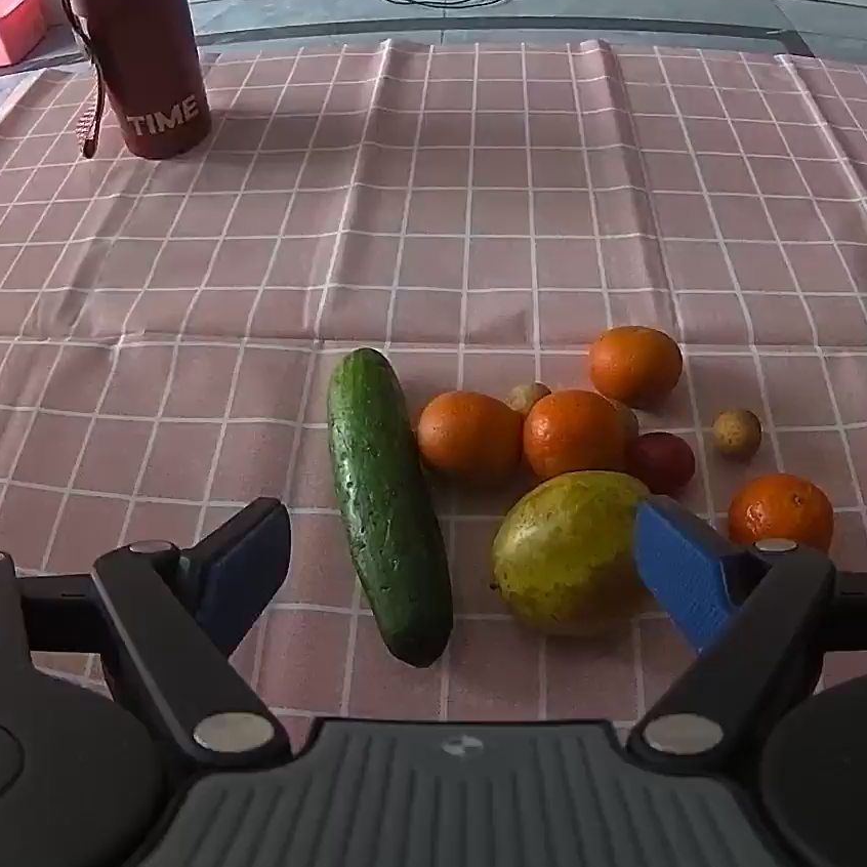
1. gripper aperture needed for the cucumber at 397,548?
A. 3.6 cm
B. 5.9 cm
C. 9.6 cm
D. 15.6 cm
A.
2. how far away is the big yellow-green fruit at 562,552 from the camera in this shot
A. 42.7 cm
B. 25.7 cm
B.
